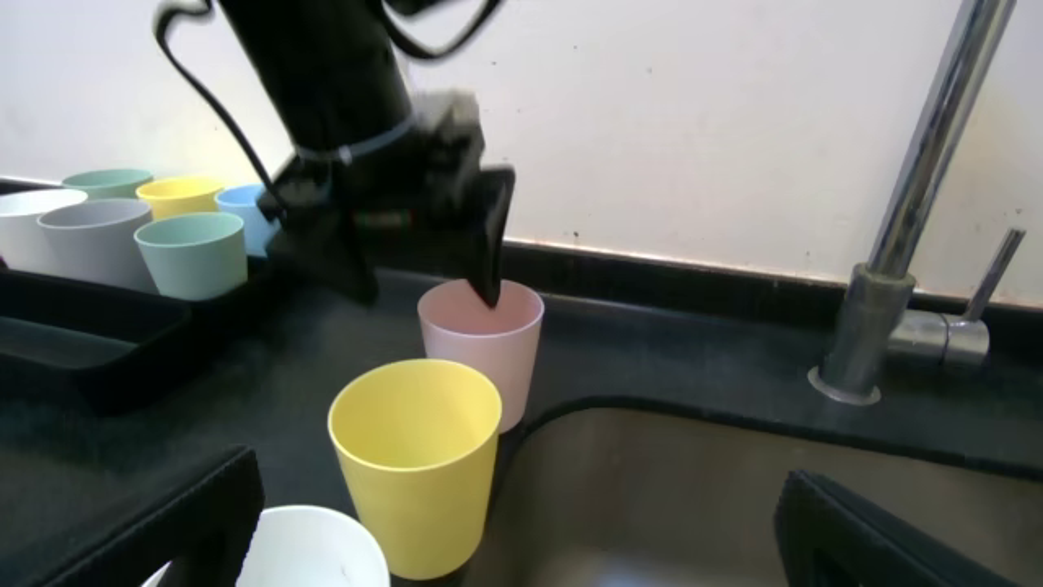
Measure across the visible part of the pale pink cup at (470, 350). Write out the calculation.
Actual size: about 6.5 cm
Endpoints: (424, 342), (533, 362)
Size in pixels = sqrt((533 - 424)^2 + (362 - 342)^2) = 111 px
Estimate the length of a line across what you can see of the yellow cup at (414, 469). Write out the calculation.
Actual size: about 6.6 cm
Endpoints: (351, 491), (496, 442)
Size in pixels = sqrt((496 - 351)^2 + (491 - 442)^2) = 153 px
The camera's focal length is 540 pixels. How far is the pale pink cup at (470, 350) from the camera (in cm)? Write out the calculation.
Depth = focal length * actual size / size in pixels = 540 * 6.5 / 111 = 31.6 cm
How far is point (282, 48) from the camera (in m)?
0.183
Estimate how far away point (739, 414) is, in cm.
36.4
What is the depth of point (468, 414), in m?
0.267
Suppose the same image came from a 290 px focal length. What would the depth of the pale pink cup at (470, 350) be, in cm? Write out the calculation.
Depth = focal length * actual size / size in pixels = 290 * 6.5 / 111 = 17.0 cm
